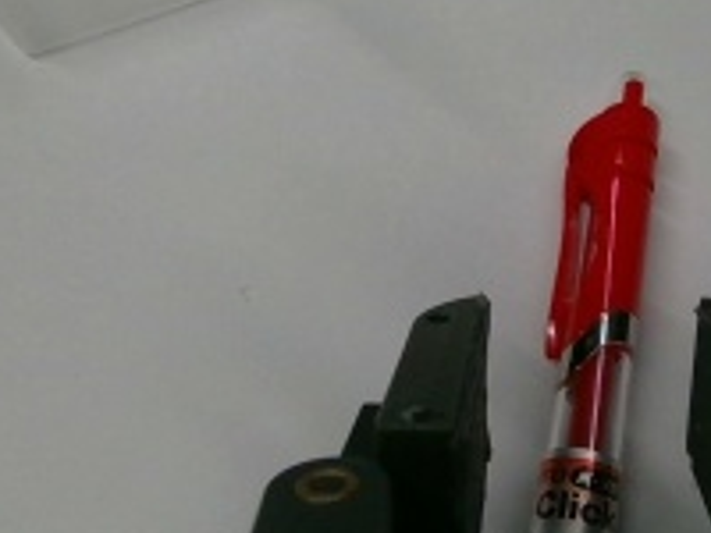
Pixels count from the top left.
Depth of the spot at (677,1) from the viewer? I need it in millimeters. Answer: About 162 millimeters.
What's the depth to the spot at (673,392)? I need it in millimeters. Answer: About 118 millimeters.
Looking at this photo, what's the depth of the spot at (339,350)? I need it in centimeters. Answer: About 13.5 centimeters.
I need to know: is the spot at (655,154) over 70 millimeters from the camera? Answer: Yes.
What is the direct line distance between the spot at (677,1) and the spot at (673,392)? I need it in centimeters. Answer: About 9.3 centimeters.
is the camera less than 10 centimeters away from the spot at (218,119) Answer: No.
